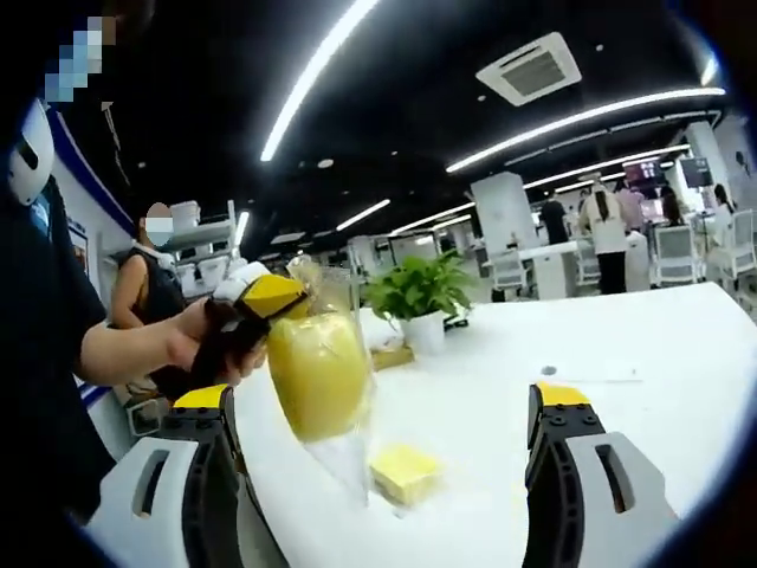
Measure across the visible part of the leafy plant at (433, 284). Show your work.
True span ~ 35.5 cm
Endpoints: (366, 295), (472, 279)
Span in the image = sqrt((472 - 366)**2 + (295 - 279)**2) = 107 px
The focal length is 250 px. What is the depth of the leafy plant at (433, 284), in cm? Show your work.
Depth = focal length * true span / span in the image = 250 * 35.5 / 107 = 82.9 cm
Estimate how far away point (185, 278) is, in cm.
188.8
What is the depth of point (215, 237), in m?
2.196
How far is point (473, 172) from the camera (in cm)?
478.3
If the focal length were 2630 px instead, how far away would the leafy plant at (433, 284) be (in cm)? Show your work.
Depth = focal length * true span / span in the image = 2630 * 35.5 / 107 = 872.6 cm
